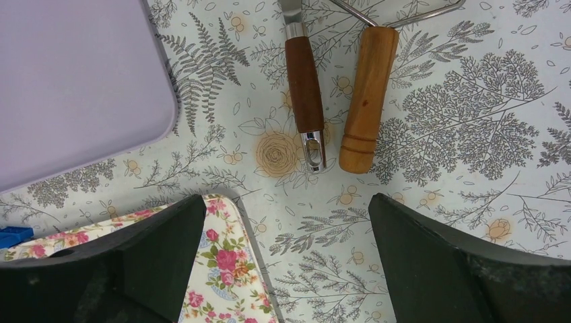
### Check whether the wooden handle near (379, 38) sits less than 3 inches away from the jaw tips. Return a boolean.
False

